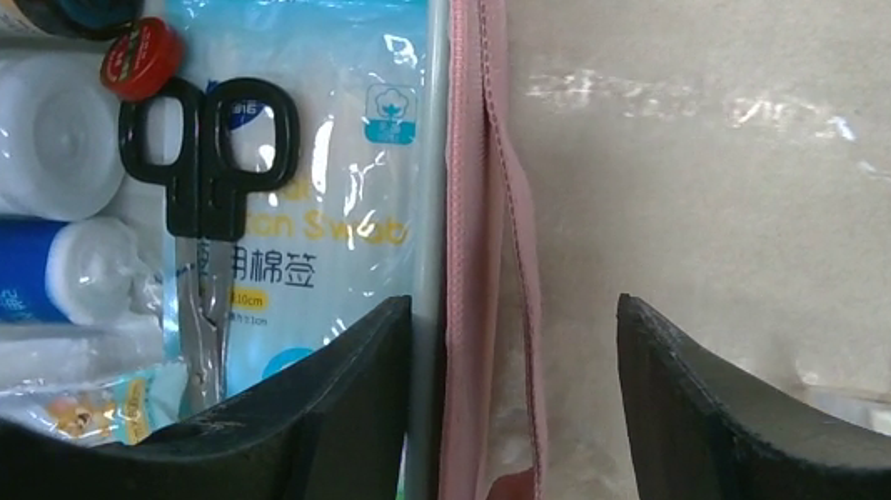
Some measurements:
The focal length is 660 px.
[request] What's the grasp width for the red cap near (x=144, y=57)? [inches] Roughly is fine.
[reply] 1 inch.
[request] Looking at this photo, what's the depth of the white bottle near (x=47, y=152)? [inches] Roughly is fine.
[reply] 7 inches.
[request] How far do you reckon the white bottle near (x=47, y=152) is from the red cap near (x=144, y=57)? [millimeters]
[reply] 35 millimeters.
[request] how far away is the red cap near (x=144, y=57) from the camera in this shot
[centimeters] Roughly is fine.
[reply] 18 centimeters.
